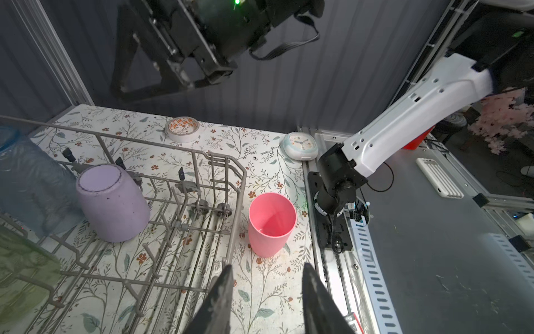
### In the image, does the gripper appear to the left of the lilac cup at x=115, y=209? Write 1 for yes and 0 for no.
0

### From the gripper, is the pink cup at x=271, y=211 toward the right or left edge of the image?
right

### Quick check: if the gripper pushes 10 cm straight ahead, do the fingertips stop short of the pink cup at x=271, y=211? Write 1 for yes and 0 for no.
1

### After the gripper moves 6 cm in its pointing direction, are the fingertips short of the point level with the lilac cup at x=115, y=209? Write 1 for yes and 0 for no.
1

